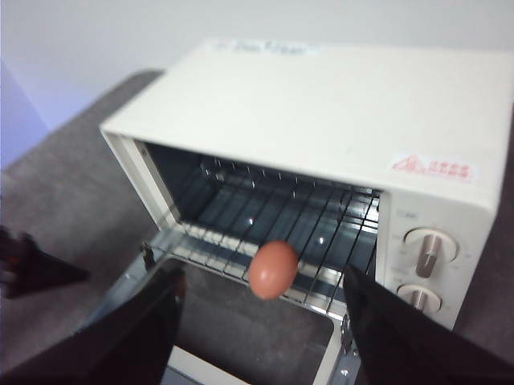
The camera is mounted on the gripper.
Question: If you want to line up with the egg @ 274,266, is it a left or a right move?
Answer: Right

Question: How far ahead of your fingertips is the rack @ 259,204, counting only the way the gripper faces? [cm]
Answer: 36.7 centimeters

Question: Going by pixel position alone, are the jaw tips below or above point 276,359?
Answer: Above

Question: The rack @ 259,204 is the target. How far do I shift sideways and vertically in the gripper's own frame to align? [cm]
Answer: Left: 0.5 centimeters / down: 13.1 centimeters

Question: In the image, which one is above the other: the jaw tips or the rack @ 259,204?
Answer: The rack @ 259,204

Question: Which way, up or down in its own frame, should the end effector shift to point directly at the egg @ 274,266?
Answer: Down

